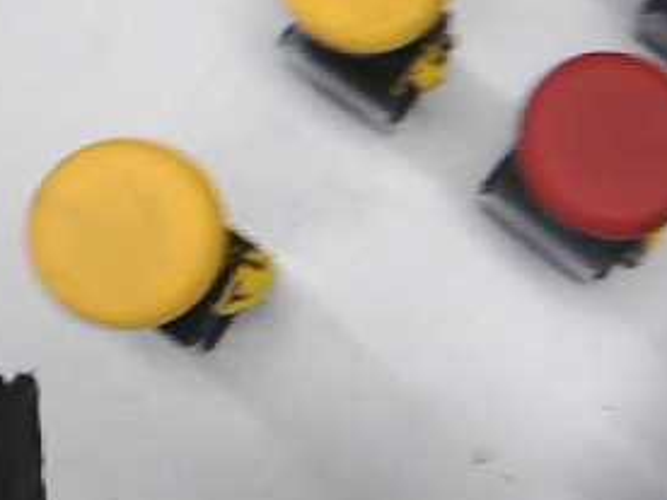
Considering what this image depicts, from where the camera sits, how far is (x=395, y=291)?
11.84 inches

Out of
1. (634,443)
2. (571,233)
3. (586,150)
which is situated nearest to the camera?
(586,150)

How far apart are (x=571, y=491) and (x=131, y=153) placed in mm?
137

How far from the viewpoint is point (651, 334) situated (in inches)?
11.64

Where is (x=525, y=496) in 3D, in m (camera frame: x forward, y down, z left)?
(0.291, 0.060, -0.047)

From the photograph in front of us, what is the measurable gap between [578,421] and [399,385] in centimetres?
4.5

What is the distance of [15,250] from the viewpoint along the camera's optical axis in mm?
307

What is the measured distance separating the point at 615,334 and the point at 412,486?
0.063 metres

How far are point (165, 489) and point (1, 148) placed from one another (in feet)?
0.315

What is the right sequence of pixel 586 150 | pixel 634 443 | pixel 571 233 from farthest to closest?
pixel 634 443 → pixel 571 233 → pixel 586 150

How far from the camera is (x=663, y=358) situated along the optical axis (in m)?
0.294

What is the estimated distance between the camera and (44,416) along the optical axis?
300 mm

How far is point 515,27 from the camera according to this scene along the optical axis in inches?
12.20

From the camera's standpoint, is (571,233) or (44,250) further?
(571,233)

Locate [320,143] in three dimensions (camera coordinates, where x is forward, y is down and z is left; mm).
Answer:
(307, -28, 3)

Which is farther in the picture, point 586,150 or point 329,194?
point 329,194

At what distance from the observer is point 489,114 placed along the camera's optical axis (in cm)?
30.6

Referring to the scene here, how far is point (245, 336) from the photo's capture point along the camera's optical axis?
301mm

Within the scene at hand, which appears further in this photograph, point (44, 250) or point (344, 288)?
point (344, 288)

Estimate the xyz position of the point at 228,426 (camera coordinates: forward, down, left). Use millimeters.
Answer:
(297, 43, 25)

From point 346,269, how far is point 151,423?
0.199 feet

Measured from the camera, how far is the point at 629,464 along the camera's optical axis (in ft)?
0.954

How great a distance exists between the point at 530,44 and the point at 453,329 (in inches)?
3.09
